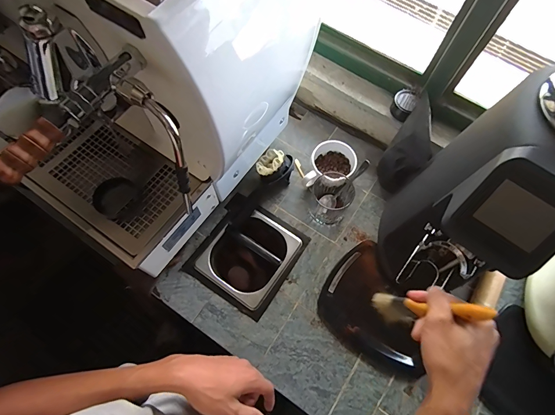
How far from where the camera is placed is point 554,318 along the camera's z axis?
0.579 m

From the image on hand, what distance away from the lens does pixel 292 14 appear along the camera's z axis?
504 mm

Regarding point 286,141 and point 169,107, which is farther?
point 286,141

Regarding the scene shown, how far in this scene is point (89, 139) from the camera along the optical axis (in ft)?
1.926

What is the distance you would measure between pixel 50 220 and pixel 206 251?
4.104ft

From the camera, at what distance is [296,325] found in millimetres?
626

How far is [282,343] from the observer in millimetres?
614

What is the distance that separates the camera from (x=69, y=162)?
582 mm

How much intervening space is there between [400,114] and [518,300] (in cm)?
45.7

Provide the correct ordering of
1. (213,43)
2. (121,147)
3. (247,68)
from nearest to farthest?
(213,43) → (247,68) → (121,147)

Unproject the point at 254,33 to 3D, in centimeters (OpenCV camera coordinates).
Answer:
(-3.4, -25.2, 47.1)

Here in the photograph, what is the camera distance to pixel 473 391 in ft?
1.082

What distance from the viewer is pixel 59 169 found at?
0.578 meters

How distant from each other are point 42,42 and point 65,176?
264mm

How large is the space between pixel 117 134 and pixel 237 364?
1.437 ft

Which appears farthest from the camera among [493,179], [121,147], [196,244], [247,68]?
[196,244]

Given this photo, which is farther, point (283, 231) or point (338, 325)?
point (283, 231)

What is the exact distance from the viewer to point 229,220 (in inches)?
27.06

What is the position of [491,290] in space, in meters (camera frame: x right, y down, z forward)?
(0.421, 0.163, 0.628)

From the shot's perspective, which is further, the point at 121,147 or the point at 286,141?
the point at 286,141

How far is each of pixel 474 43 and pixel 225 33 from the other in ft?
1.435

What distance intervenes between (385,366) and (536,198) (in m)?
0.415

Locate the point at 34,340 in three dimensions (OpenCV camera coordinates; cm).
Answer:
(-114.2, 62.9, 153.7)
